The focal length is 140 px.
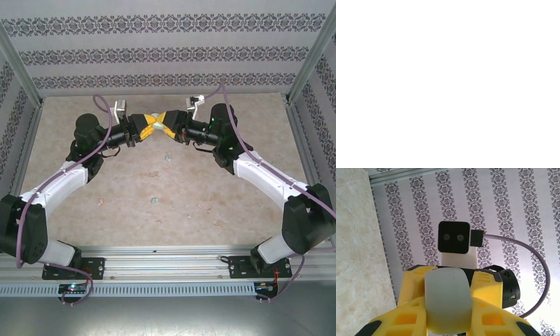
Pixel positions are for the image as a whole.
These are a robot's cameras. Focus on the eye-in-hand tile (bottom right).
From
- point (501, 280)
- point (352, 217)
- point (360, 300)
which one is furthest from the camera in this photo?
point (352, 217)

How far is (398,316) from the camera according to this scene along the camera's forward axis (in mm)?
67

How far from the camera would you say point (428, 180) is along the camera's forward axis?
72.1 cm

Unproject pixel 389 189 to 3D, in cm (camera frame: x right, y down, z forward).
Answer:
(-29.9, -32.3, 73.1)

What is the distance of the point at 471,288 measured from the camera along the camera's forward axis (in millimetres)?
101

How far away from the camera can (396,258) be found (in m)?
0.75

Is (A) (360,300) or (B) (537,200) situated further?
(B) (537,200)

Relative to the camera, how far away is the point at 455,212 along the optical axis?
0.72 meters

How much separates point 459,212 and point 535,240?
0.41m

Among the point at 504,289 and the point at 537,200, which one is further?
the point at 537,200

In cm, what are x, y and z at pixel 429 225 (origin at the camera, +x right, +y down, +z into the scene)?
(-9.4, -13.5, 73.4)

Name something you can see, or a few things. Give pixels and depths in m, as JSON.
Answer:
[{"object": "charging case", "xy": [447, 300], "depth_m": 0.075}]

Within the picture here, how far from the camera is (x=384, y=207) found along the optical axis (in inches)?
29.02

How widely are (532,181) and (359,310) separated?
2.979 feet

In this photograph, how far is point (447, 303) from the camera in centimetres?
7.4

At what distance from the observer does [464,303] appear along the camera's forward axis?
76mm

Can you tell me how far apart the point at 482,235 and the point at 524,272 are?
65.4 cm

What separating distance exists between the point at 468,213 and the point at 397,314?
702 millimetres
